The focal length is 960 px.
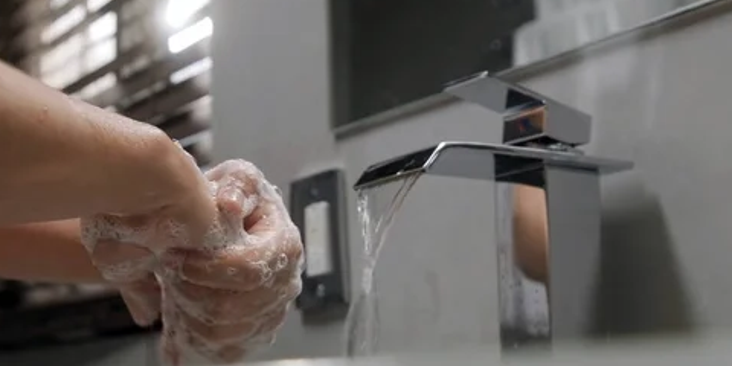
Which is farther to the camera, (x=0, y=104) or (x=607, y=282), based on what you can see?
(x=607, y=282)

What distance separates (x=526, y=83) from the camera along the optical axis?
0.73 meters

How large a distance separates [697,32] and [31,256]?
49 cm

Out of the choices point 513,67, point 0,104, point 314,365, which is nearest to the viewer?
point 314,365

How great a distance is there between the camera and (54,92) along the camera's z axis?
1.50 feet

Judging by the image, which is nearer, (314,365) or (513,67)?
(314,365)

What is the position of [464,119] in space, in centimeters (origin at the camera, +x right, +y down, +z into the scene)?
(8, -5, 77)

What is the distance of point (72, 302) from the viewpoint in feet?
4.24

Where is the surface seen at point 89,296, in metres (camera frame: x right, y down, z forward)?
(-0.36, 0.15, 1.25)

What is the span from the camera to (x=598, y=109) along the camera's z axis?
2.24ft

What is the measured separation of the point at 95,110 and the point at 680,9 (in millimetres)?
393

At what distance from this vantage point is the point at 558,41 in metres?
0.77

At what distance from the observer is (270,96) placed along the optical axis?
0.95 meters

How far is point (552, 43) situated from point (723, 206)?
0.22m

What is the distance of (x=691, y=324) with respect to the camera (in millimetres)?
609

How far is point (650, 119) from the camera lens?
651mm

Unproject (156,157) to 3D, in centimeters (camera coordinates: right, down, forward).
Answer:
(-11, -1, 52)

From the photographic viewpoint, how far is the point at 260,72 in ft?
3.18

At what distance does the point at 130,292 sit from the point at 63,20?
964mm

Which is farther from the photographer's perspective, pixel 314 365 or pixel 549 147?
pixel 549 147

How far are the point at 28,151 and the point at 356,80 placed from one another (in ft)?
1.61

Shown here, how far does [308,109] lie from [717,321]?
440mm

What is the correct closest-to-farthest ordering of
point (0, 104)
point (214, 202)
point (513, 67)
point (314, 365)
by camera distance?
point (314, 365) < point (0, 104) < point (214, 202) < point (513, 67)
